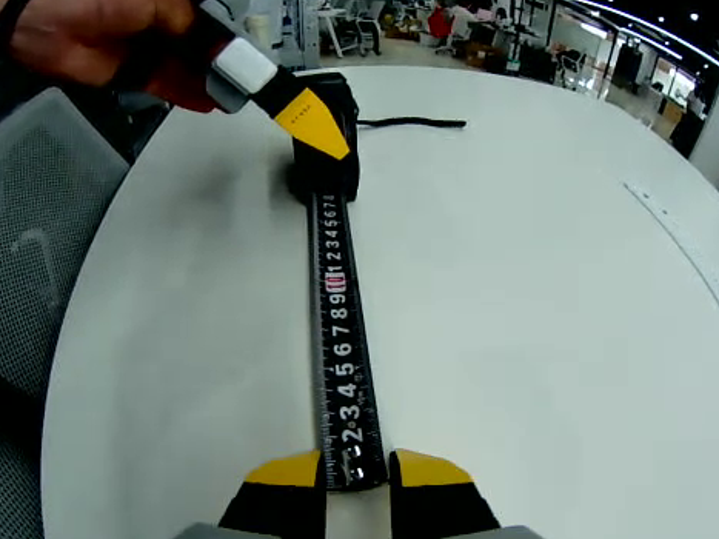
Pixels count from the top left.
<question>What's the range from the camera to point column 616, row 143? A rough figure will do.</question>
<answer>Maybe 40 cm.</answer>
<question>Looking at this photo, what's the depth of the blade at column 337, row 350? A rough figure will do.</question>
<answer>Estimated at 14 cm.</answer>
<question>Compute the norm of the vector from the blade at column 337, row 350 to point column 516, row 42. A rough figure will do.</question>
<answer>It's about 505 cm.</answer>
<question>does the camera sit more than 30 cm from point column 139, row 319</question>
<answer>nope</answer>
